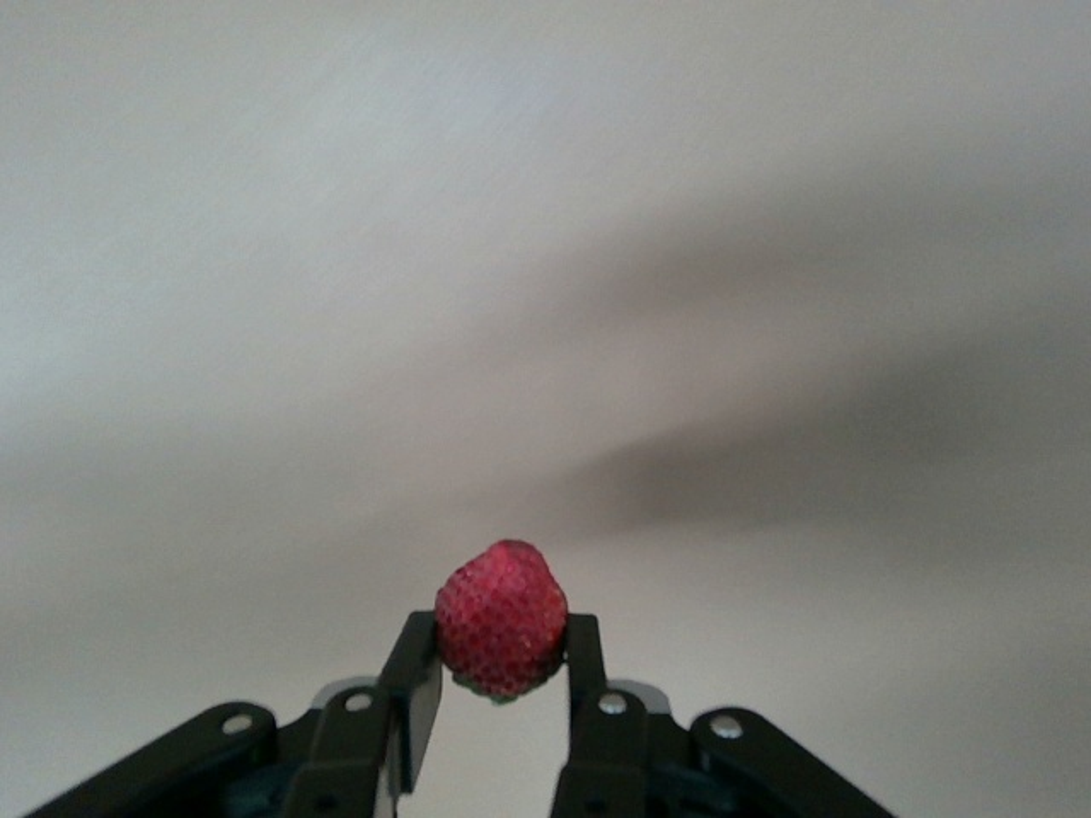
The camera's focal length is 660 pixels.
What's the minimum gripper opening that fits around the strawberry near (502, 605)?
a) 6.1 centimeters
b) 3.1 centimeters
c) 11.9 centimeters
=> b
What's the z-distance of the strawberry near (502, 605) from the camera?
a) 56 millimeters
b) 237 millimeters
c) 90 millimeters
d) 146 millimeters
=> d
